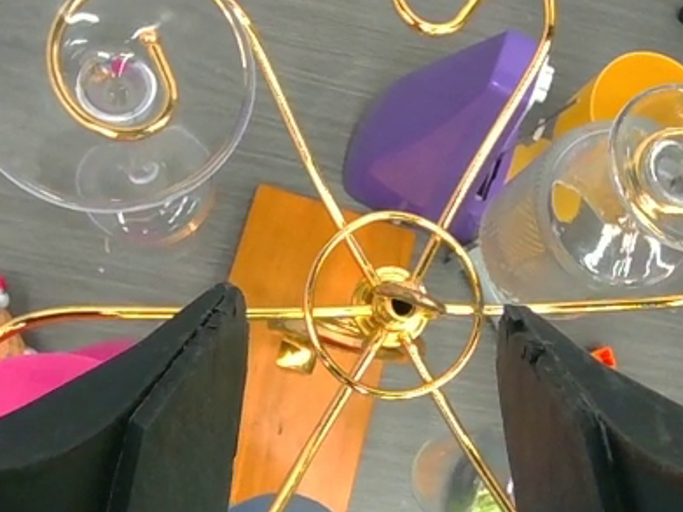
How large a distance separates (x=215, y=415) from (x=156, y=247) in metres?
0.439

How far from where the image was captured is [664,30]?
65.0 centimetres

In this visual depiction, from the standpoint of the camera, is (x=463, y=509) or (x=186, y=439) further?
(x=463, y=509)

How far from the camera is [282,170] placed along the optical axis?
0.565m

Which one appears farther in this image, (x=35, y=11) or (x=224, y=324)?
(x=35, y=11)

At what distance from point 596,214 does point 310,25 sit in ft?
1.289

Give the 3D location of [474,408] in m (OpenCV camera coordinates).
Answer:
(0.100, 0.113, 0.560)

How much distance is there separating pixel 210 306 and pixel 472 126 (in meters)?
0.316

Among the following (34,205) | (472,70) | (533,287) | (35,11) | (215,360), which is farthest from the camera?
(34,205)

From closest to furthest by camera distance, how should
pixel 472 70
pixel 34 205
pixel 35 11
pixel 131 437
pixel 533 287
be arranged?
pixel 131 437 < pixel 35 11 < pixel 533 287 < pixel 472 70 < pixel 34 205

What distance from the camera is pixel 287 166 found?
566mm

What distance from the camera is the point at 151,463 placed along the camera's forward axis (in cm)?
8.5

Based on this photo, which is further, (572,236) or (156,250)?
(156,250)

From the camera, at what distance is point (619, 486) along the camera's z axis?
73 mm

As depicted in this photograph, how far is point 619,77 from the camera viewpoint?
45.2 cm

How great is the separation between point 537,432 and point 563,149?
0.612ft

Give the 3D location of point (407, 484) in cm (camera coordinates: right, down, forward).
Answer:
(4.9, 16.3, 54.1)

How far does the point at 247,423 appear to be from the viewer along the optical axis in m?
0.512

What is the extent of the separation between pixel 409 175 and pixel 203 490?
15.99 inches

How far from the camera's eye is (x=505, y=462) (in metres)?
0.556

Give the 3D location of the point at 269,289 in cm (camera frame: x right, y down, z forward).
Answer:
(-4.8, 2.3, 52.8)

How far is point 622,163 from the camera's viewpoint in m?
0.234

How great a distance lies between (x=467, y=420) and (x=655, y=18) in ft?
1.300
